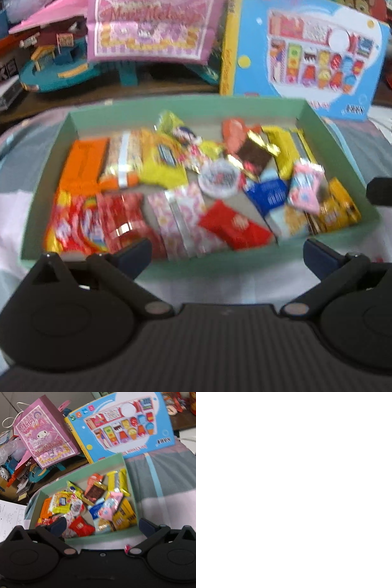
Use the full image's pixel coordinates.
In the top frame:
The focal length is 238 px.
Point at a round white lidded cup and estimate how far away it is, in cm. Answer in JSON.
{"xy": [221, 179], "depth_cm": 26.9}
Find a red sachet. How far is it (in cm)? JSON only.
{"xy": [235, 226], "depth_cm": 24.0}
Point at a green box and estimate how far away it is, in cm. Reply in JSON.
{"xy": [189, 105], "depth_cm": 33.9}
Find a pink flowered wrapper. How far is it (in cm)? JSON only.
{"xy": [179, 223], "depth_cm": 24.7}
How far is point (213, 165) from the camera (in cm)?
27.9
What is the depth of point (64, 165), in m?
0.27
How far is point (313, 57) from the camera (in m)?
0.36
